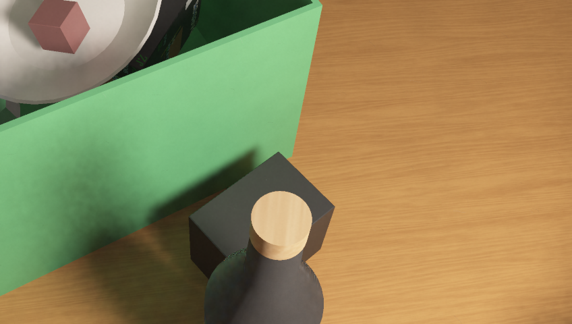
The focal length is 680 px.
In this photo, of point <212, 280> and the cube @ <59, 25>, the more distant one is the cube @ <59, 25>.
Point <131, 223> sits 63.0 cm from the camera.
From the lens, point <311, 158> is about 71.1 cm away.
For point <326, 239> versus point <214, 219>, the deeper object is point <326, 239>.
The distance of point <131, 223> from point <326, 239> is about 18.7 cm.
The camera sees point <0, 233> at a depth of 52.5 cm.
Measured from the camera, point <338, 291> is 63.6 cm away.
